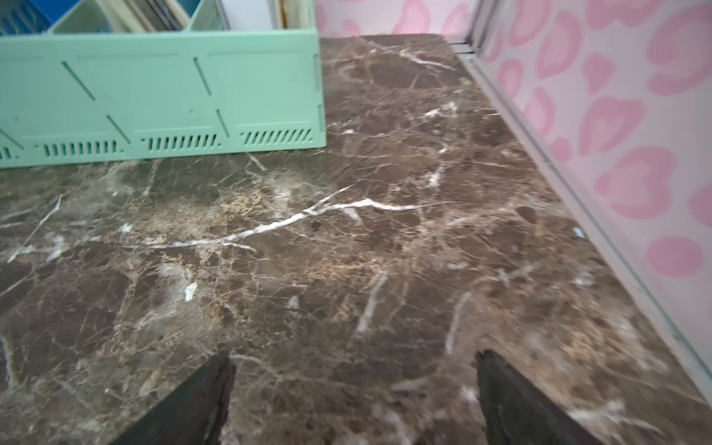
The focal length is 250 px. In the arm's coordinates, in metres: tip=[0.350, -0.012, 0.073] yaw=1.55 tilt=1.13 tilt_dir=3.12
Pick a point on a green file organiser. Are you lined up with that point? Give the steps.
Green file organiser: at (161, 96)
Going straight down, the gripper lands at: (352, 386)
Offset right in the image ≈ -0.143 m
Offset up in the image ≈ 0.160 m
Image right, in the arm's axes = (cos(yaw), sin(yaw)) = (cos(1.55), sin(1.55)) = (0.021, 1.000)
Image up, in the arm's axes = (-sin(yaw), cos(yaw)) = (-1.000, 0.021)
Move = offset right × image right + offset up × image up = -0.143 × (0.021, 1.000) + 0.160 × (-1.000, 0.021) = (-0.163, -0.140) m
New position = tip + move = (0.350, -0.012) + (-0.163, -0.140) = (0.187, -0.152) m
Distance to move = √((-0.163)² + (-0.140)²) = 0.215 m
Lined up (within 0.02 m)? 0.215 ≥ 0.02, so no
